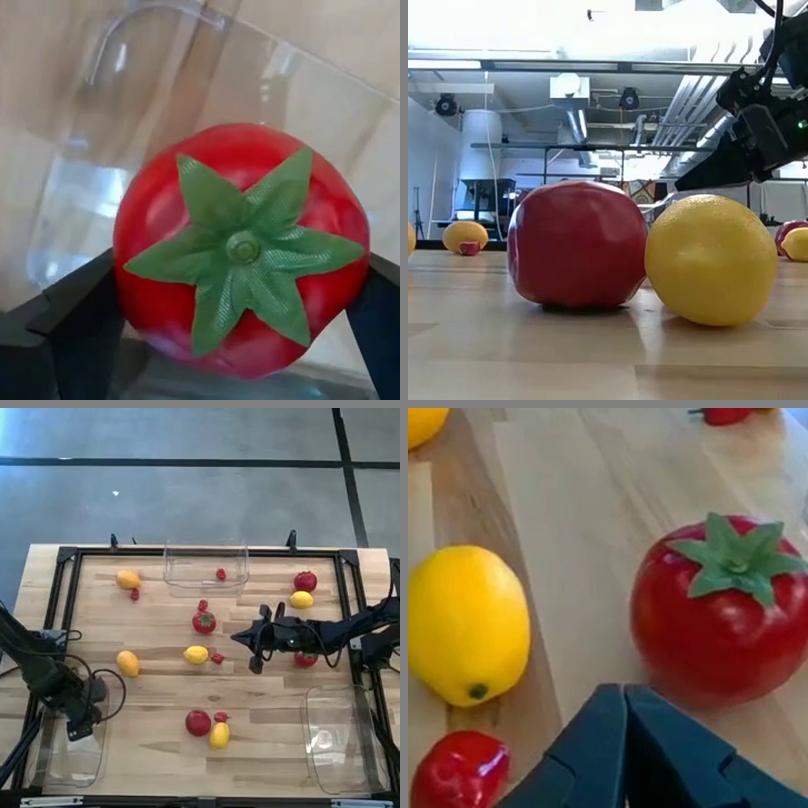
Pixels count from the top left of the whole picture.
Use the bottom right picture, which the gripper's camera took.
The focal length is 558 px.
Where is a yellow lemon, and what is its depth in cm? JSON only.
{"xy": [463, 624], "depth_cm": 19.7}
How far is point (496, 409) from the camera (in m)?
0.409
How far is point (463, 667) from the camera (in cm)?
19.6
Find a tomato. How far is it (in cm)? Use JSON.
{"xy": [723, 612], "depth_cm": 18.4}
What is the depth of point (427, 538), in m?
0.295
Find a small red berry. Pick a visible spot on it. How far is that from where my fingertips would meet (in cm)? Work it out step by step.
Where the fingertips would meet: pixel (635, 708), depth ≈ 10.9 cm
Small red berry: pixel (456, 774), depth ≈ 17.6 cm
Ahead = object depth - fingertip depth = 17.6 - 10.9 = 6.7 cm
Right of the fingertips ≈ -5.0 cm
Down from the fingertips ≈ 3.2 cm
Total distance = sqrt(ahead^2 + right^2 + down^2) = sqrt(6.7^2 + (-5.0)^2 + 3.2^2) = 9.0 cm
